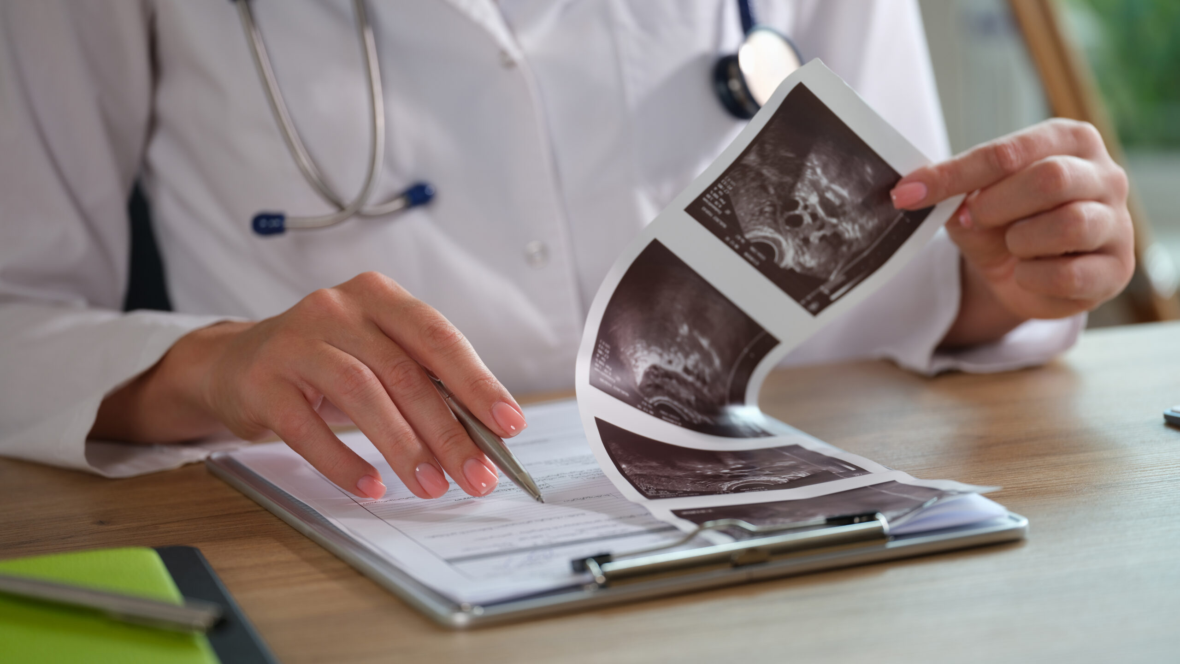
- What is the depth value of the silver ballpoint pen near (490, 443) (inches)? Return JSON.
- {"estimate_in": 21.9}
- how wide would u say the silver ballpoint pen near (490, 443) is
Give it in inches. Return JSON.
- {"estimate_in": 0.4}
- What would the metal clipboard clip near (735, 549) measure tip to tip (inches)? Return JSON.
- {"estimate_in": 4.6}
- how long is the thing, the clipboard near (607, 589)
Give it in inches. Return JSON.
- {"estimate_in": 12.0}
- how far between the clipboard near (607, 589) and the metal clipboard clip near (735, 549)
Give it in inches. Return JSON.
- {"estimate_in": 2.0}
